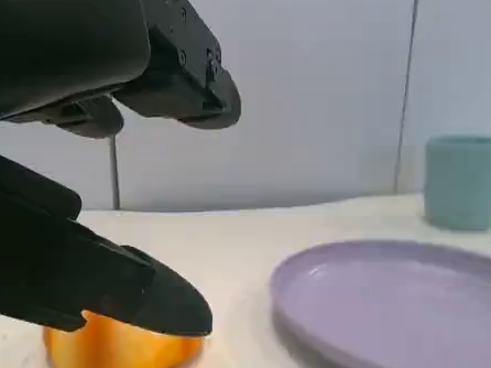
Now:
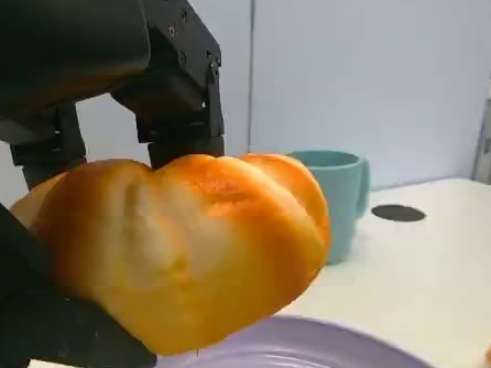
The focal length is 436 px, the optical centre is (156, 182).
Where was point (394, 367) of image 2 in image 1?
out of view
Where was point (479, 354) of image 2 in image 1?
out of view
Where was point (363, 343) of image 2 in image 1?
out of view
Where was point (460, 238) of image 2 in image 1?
out of view
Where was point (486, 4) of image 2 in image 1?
out of view
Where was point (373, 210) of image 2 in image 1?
out of view
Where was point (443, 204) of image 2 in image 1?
out of view
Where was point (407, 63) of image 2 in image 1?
out of view
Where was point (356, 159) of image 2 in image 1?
out of view
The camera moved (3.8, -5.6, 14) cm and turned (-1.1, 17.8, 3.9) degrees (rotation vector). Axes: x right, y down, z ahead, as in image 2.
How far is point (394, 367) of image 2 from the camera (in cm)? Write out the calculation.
Match in image 1: out of view, so can't triangulate
Depth by eye ≈ 25.7 cm
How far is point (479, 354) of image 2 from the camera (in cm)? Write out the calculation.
Match in image 1: out of view, so can't triangulate
Depth by eye ≈ 29.8 cm
